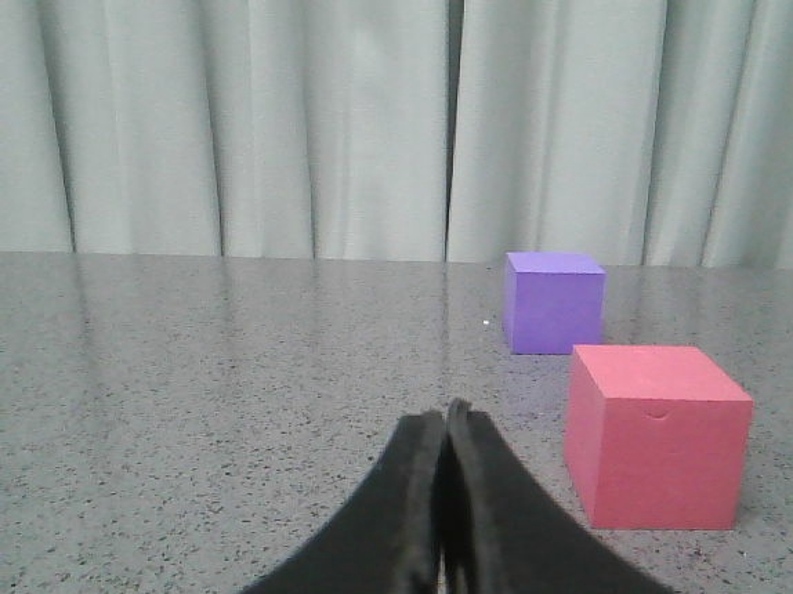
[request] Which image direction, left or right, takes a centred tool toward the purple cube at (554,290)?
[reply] right
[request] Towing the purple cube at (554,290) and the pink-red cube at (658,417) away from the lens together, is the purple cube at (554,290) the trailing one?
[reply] no
